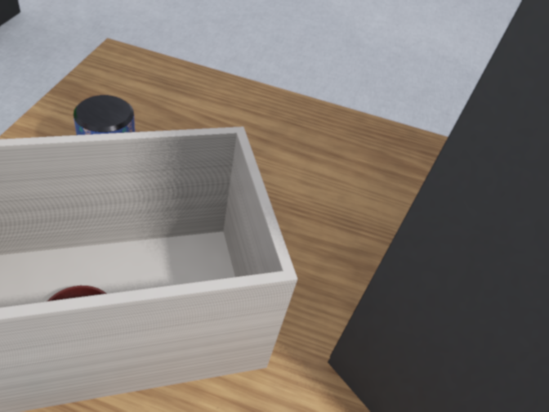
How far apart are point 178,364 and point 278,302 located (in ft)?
0.407

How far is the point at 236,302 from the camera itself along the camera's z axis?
16.47 inches

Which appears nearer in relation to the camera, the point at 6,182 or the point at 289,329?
the point at 6,182

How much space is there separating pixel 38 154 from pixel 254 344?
0.284 m

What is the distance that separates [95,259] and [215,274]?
14.5 centimetres

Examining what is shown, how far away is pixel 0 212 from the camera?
1.722ft

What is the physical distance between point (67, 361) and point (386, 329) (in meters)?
0.280

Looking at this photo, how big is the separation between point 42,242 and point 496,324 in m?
0.485

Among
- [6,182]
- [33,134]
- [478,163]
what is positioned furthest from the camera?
[33,134]

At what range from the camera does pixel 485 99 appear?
0.294 metres

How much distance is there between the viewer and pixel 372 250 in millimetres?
678

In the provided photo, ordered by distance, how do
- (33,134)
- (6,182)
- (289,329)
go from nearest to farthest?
(6,182) → (289,329) → (33,134)

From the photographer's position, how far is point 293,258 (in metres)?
0.646

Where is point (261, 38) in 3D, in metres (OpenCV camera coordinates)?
(-0.061, -0.793, 2.364)

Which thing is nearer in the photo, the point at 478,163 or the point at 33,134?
the point at 478,163

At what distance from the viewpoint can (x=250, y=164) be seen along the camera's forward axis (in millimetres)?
502

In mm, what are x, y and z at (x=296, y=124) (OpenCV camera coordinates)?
(36, -136, 838)

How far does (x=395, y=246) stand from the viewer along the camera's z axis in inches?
15.71

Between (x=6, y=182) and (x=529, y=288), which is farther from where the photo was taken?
(x=6, y=182)

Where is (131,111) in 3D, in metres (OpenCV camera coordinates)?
(-0.182, -0.120, 0.623)

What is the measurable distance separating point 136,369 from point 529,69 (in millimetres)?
397

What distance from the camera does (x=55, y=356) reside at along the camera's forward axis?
0.406 metres

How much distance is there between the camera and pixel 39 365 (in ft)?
1.351
